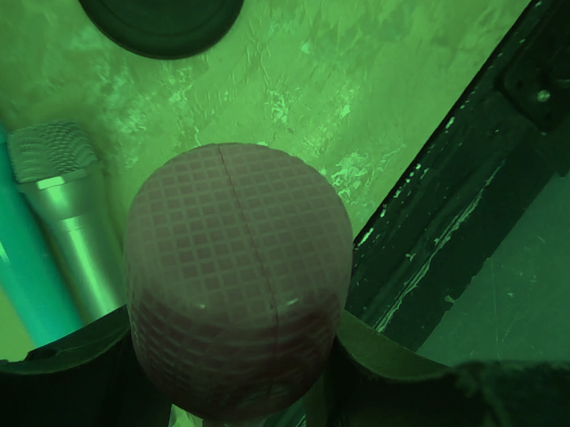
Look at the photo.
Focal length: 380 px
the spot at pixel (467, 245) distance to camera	13.3 in
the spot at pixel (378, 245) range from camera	12.6 in
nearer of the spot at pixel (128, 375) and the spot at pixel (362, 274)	the spot at pixel (128, 375)
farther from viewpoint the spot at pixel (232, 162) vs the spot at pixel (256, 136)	the spot at pixel (256, 136)
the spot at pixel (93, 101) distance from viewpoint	9.6 in
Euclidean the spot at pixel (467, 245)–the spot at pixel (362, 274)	3.8 in
